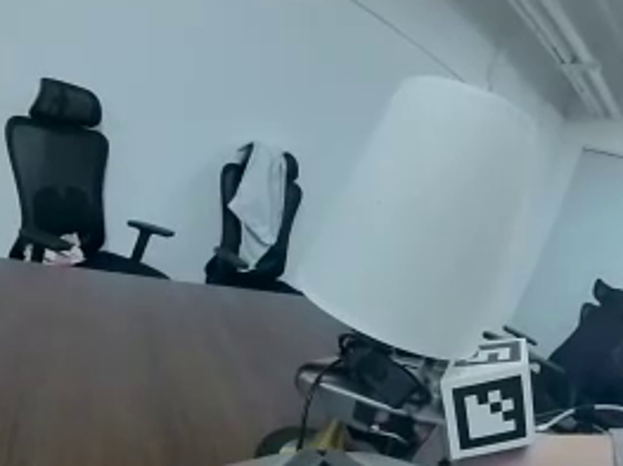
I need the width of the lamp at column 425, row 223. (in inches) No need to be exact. I'd say 5 inches.
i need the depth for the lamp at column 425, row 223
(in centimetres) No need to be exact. It's about 21 centimetres away.
